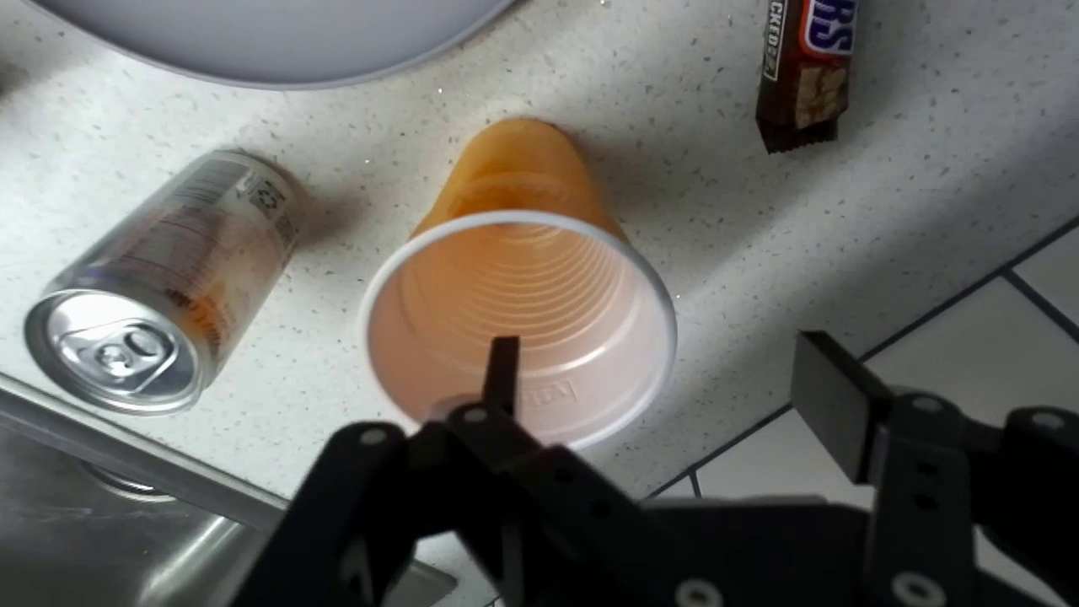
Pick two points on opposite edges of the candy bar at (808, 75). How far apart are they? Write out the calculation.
Physical size ~ 3.2 cm
Edges: (761, 71), (849, 80)
Size in the image = sqrt((849 - 761)**2 + (80 - 71)**2) = 88 px
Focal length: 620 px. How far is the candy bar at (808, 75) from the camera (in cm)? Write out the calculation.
Distance from the camera = focal length * physical size / size in the image = 620 * 3.2 / 88 = 22.5 cm
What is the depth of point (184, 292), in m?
0.196
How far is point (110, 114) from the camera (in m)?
0.256
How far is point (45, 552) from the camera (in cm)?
64.3
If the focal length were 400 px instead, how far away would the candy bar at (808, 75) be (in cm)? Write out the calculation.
Distance from the camera = focal length * physical size / size in the image = 400 * 3.2 / 88 = 14.5 cm
